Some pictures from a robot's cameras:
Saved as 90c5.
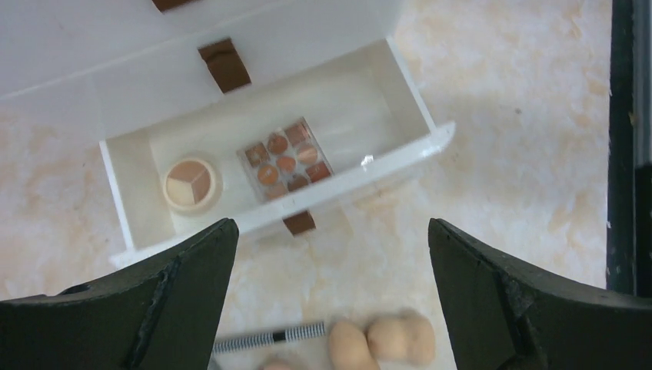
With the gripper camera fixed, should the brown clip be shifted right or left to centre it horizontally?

Right

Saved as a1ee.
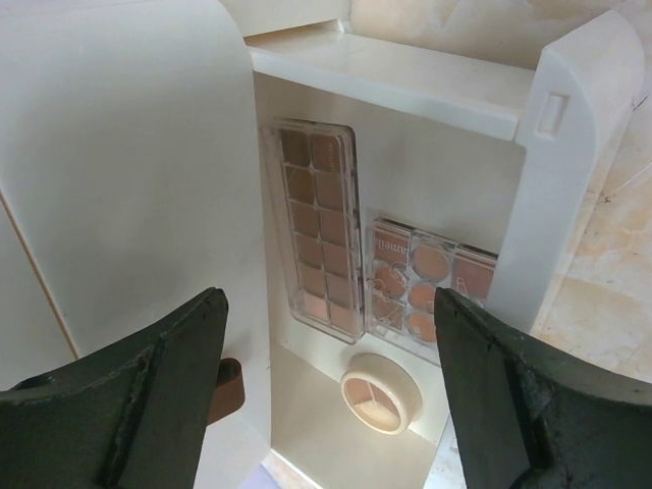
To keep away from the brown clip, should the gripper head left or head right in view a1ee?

Right

